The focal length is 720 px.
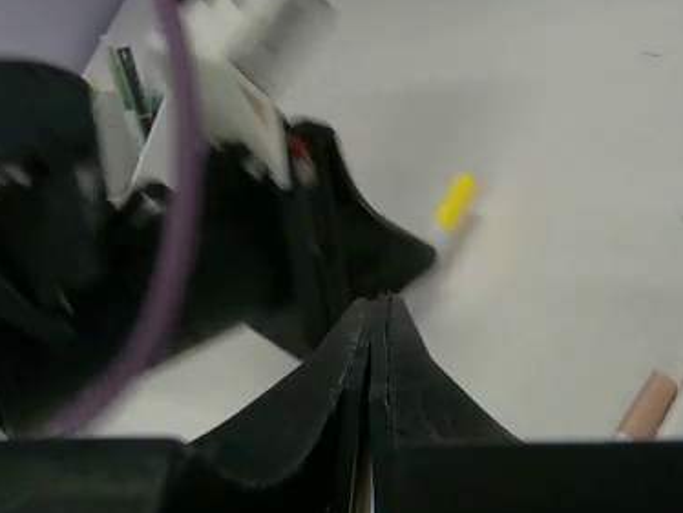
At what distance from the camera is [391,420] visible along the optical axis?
0.280 ft

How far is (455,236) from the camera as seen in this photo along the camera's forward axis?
1.301 ft

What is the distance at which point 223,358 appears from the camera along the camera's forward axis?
0.46 m

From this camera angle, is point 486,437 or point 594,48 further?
point 594,48

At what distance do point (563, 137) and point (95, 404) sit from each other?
0.27 metres

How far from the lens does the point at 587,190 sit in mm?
360

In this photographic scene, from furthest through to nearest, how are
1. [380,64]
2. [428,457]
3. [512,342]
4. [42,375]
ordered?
[380,64]
[512,342]
[42,375]
[428,457]

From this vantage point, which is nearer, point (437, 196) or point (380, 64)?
point (437, 196)

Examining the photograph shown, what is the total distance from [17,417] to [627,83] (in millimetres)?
326

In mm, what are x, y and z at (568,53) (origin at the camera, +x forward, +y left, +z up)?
(412, -134, 120)

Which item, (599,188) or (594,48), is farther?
(594,48)

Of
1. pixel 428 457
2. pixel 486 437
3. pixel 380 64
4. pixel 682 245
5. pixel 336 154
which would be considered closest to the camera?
pixel 428 457

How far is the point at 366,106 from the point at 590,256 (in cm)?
21.4

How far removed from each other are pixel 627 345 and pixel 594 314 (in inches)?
0.88

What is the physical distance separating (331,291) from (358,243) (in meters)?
0.04

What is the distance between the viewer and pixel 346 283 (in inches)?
11.85

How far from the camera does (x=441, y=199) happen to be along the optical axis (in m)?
0.41

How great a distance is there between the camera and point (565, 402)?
0.32 m

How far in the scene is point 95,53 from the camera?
830 mm

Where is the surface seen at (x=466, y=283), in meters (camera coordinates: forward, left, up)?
(0.378, -0.066, -0.014)

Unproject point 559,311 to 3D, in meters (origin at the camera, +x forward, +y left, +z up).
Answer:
(0.338, -0.104, -0.026)

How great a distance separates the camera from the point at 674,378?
0.958 ft

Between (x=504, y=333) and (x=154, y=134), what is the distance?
285 millimetres
